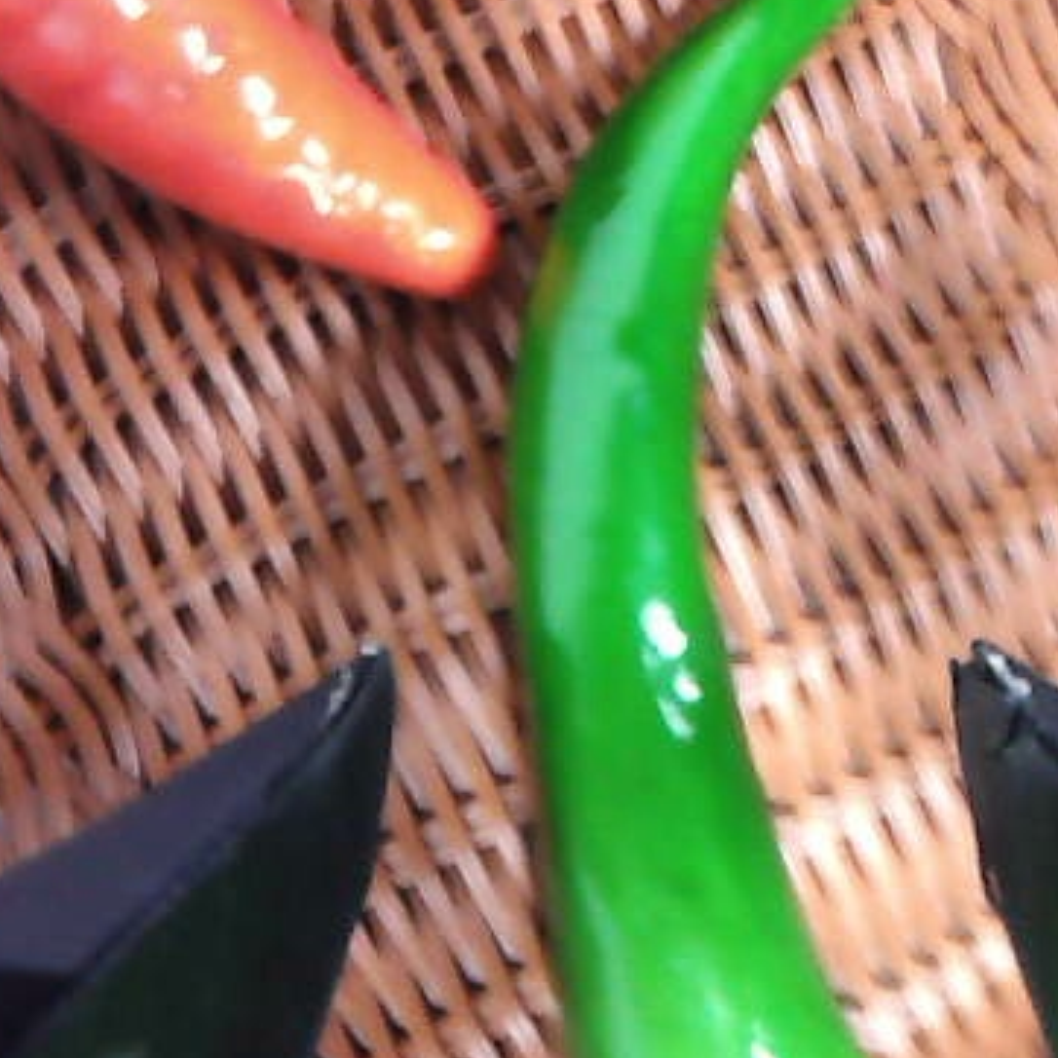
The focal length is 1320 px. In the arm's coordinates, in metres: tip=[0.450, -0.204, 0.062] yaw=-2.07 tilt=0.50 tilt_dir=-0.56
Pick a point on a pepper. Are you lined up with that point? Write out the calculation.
Pepper: pixel (650, 626)
Going straight down, the gripper lands at: (676, 686)
Error right in the image: about -0.002 m
Error up in the image: about 0.006 m
Image right, in the arm's axes = (cos(yaw), sin(yaw)) = (cos(-2.07), sin(-2.07)) = (-0.479, -0.878)
Image up, in the arm's axes = (-sin(yaw), cos(yaw)) = (0.878, -0.479)
Move = error right * image right + error up * image up = -0.002 * (-0.479, -0.878) + 0.006 * (0.878, -0.479) = (0.006, -0.001) m
Target = tip + move = (0.450, -0.204) + (0.006, -0.001) = (0.456, -0.205) m
Distance to move = sqrt(0.006^2 + (-0.001)^2) = 0.006 m
Lined up (within 0.02 m)? 0.006 < 0.02, so yes
